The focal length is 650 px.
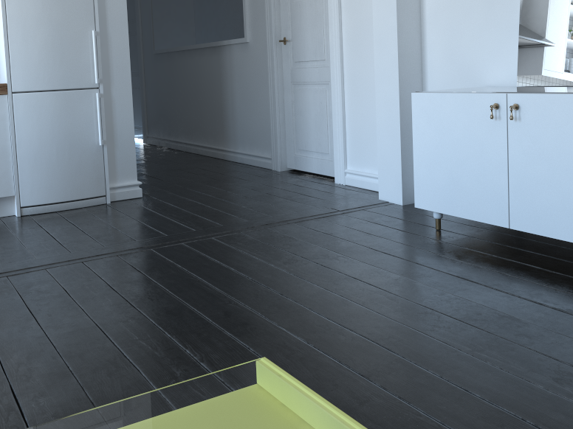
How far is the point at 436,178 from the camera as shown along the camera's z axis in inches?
132

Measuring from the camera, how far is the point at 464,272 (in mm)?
2830

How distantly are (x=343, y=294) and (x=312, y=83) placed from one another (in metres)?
2.89

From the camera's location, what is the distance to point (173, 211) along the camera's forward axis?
4.23 m

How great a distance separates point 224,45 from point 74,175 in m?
2.46

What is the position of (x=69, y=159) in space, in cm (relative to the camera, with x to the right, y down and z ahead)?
(-146, -37, 432)

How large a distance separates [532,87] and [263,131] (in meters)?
2.78

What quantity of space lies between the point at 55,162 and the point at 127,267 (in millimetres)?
1569

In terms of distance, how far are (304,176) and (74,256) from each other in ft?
8.14

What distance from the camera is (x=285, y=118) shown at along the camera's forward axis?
220 inches

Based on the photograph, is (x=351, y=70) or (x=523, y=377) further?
(x=351, y=70)

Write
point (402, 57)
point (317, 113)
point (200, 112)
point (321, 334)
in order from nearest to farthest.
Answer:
1. point (321, 334)
2. point (402, 57)
3. point (317, 113)
4. point (200, 112)

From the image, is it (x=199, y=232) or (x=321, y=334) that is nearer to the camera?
(x=321, y=334)

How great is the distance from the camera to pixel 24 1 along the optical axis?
13.1 feet

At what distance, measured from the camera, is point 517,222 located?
117 inches

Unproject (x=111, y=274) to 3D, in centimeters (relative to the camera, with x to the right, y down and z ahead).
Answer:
(-79, 27, 296)

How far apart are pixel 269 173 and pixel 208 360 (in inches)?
141

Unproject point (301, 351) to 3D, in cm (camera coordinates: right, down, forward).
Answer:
(5, 42, 212)

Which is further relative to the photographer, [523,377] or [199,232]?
[199,232]

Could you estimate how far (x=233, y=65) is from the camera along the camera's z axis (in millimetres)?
6116

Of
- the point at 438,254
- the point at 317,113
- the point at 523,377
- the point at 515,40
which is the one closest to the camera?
the point at 523,377

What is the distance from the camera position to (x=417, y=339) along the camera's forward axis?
7.18 feet

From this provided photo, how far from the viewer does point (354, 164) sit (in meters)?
4.80
